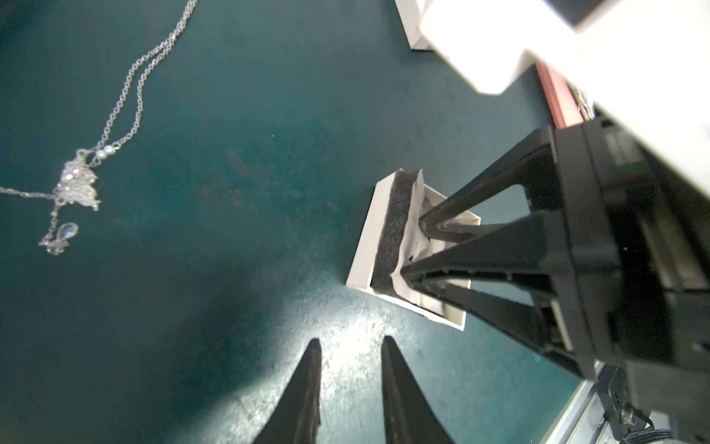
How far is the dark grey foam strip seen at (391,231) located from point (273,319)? 81 millimetres or so.
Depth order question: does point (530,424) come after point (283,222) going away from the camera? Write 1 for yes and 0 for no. 1
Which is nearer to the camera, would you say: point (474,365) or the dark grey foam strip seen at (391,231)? The dark grey foam strip seen at (391,231) is in front.
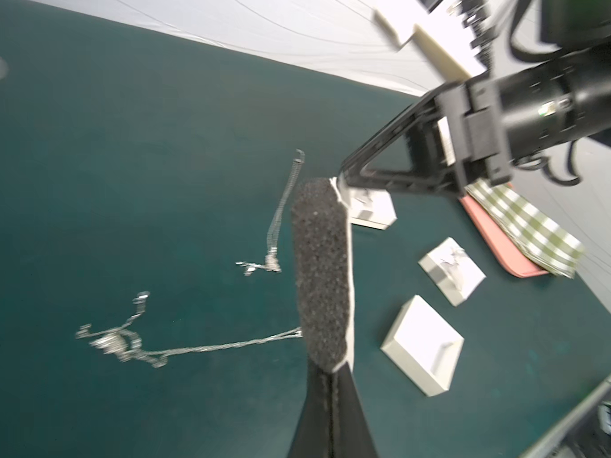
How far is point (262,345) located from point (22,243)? 225 millimetres or so.
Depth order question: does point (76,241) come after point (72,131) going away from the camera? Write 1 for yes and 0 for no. 0
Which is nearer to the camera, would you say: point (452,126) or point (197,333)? Point (452,126) is in front.
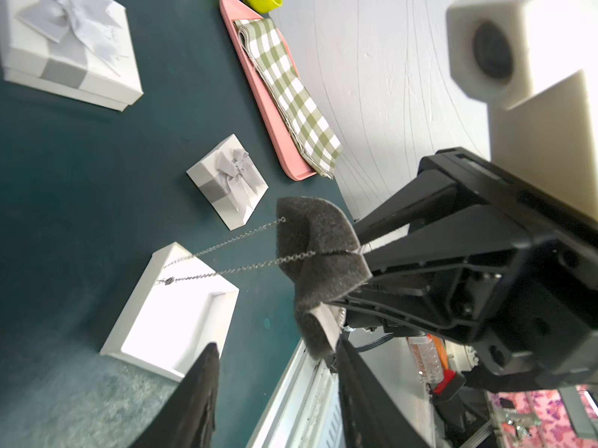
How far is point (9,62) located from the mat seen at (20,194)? 73 millimetres or so.
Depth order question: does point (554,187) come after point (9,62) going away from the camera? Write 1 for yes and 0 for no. 0
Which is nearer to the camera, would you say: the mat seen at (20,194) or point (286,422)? The mat seen at (20,194) is in front.
